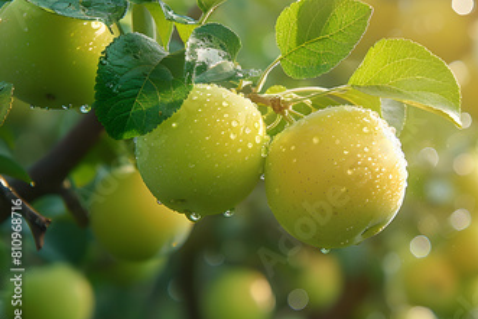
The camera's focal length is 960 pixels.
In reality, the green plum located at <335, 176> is 62 mm wide.
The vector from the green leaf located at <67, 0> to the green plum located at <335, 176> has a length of 141 mm.
